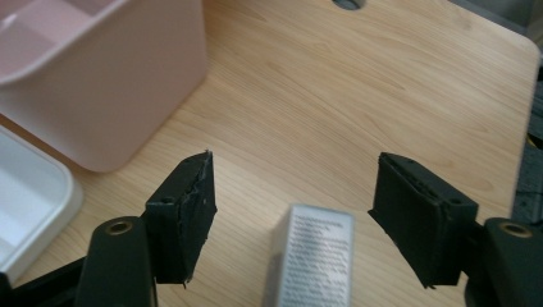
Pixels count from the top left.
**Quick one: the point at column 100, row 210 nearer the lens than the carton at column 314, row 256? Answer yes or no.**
No

